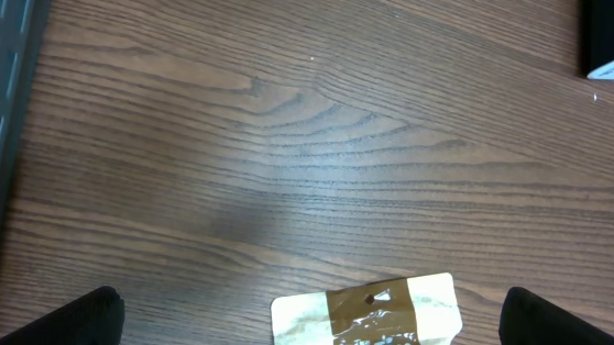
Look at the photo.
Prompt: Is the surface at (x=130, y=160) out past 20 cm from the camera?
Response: Yes

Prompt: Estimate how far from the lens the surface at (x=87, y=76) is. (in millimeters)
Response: Roughly 246 mm

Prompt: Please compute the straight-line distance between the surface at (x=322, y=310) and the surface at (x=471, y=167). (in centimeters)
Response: Roughly 17.5 cm

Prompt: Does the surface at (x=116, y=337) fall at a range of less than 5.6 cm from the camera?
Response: No

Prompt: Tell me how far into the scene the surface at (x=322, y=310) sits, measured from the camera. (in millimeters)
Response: Roughly 275 mm

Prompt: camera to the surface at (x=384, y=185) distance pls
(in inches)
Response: Roughly 11.5 in

